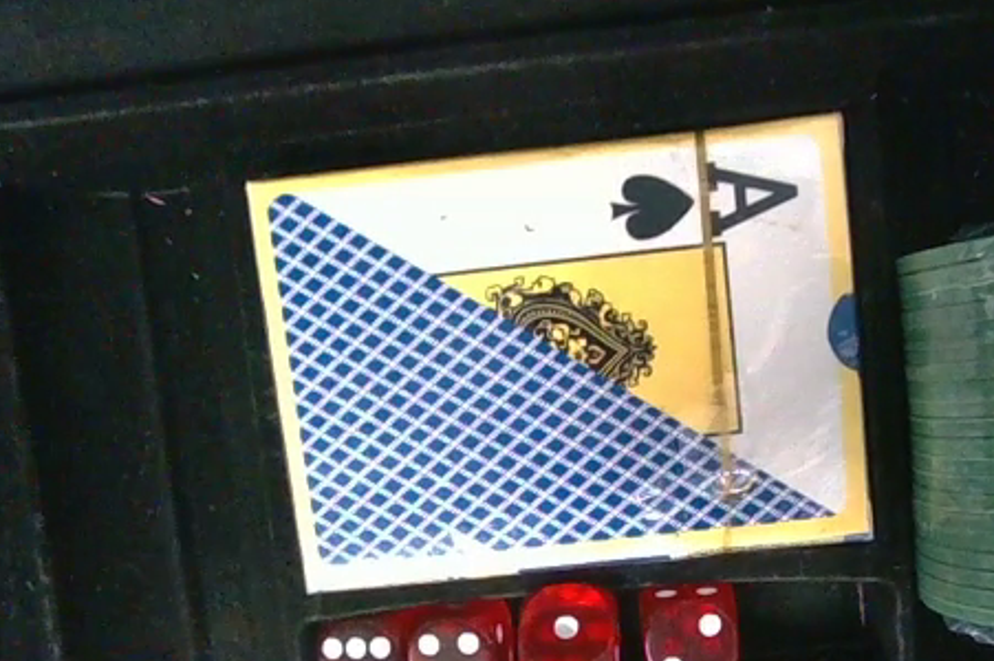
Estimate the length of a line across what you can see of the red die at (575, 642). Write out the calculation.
True size ≈ 1.7 cm
Endpoints: (519, 642), (620, 642)
Size in the image = 620 − 519 = 101 px
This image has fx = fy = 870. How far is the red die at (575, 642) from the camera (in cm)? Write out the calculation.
Distance = focal length × true size ÷ size in the image = 870 × 1.7 ÷ 101 = 14.6 cm
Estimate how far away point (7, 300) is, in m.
0.16
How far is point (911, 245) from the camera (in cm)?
14.7
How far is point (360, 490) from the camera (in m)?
0.14
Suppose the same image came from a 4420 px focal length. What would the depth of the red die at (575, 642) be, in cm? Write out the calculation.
Distance = focal length × true size ÷ size in the image = 4420 × 1.7 ÷ 101 = 74.4 cm
